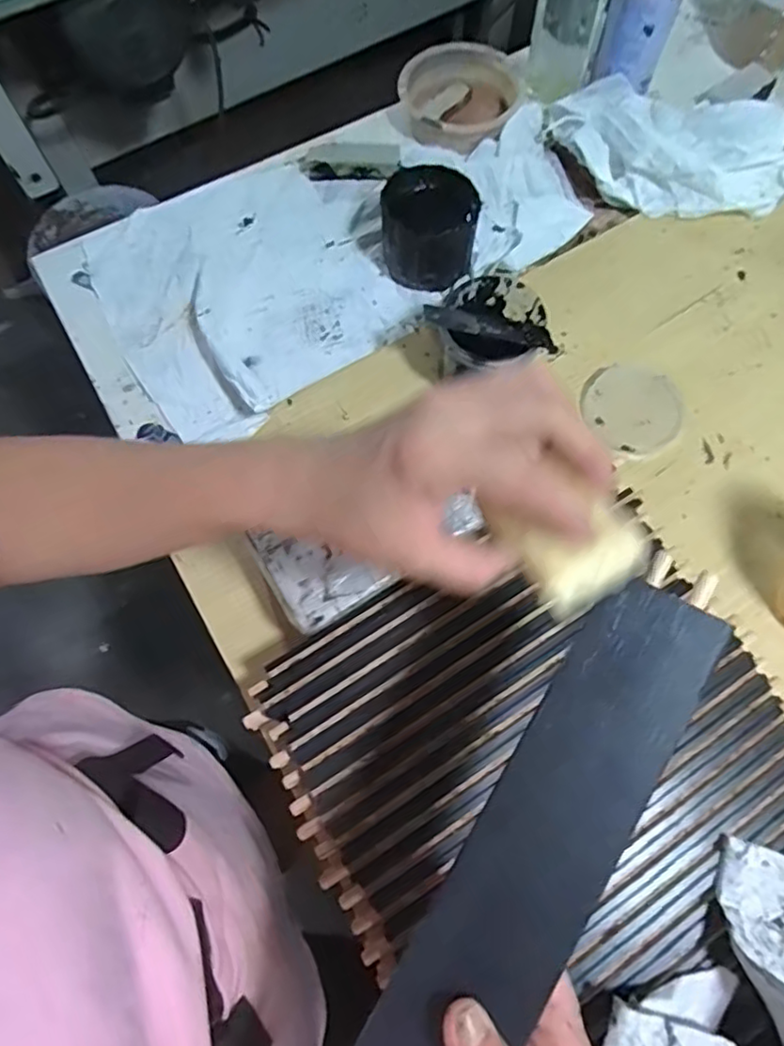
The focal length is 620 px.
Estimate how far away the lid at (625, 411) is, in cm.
53.1
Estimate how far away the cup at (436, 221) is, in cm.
57.6
